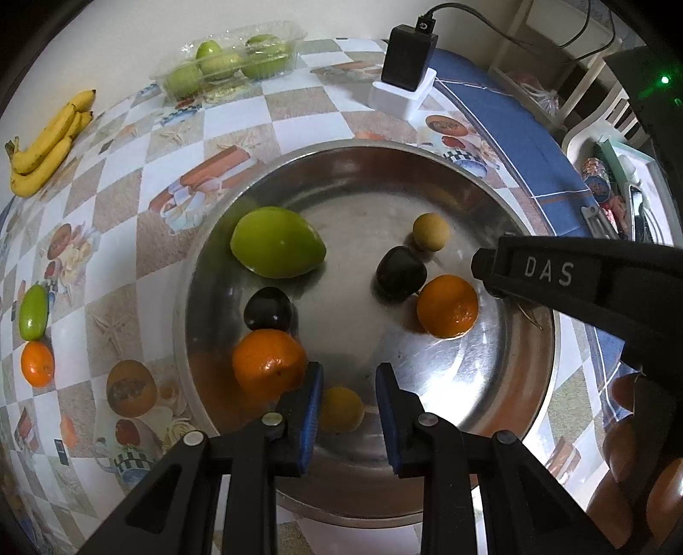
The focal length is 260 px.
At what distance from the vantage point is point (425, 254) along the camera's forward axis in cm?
17.5

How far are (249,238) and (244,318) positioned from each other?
0.04 metres

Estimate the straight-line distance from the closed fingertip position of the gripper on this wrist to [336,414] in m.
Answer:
0.03

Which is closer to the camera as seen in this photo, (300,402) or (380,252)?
(300,402)

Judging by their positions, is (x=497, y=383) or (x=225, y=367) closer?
(x=225, y=367)

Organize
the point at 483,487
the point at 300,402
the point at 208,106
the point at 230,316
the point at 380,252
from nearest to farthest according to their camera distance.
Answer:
the point at 483,487, the point at 300,402, the point at 230,316, the point at 380,252, the point at 208,106

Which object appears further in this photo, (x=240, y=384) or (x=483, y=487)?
(x=240, y=384)

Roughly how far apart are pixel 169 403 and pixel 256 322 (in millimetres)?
85

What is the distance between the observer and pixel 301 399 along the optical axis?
88mm

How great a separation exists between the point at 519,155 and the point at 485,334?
0.790ft

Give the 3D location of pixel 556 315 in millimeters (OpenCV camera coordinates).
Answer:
(144, 10, 138)

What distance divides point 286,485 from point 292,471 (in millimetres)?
61

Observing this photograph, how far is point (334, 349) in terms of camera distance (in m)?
0.15

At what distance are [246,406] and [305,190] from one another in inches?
5.49

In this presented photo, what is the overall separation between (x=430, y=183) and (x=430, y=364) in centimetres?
12.8

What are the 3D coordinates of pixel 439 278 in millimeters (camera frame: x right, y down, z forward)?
(54, -13, 145)

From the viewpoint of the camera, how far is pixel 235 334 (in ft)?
0.47

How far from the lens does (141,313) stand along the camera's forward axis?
143mm

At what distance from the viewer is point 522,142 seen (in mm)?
244

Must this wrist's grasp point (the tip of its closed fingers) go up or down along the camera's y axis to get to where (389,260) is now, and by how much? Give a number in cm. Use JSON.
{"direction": "up", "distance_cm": 5.8}

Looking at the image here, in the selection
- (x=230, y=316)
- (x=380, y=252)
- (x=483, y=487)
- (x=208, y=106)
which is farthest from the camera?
(x=208, y=106)

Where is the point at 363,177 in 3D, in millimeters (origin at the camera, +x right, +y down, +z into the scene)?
(13, -88, 173)

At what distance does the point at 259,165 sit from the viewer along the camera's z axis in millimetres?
183

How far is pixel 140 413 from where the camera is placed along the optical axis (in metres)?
0.12

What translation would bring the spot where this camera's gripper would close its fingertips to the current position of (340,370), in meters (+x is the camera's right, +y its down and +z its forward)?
(-0.003, 0.006, 0.019)

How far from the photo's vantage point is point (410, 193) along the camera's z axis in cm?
17.9

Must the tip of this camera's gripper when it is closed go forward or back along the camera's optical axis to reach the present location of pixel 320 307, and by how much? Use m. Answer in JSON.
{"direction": "forward", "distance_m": 0.027}
